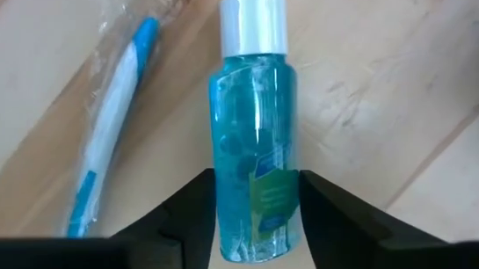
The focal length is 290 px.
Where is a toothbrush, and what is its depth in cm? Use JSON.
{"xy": [98, 152], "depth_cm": 10.6}
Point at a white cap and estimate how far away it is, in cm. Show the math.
Location: (252, 8)
Opposite edges: (221, 24), (286, 21)
Apparent size = sqrt((286 - 221)**2 + (24 - 21)**2) = 65 px
Actual size ~ 2.1 cm
Distance = focal length * actual size / apparent size = 290 * 2.1 / 65 = 9.4 cm
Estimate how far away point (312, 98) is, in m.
0.11
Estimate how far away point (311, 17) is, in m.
0.11
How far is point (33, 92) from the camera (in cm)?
11.2
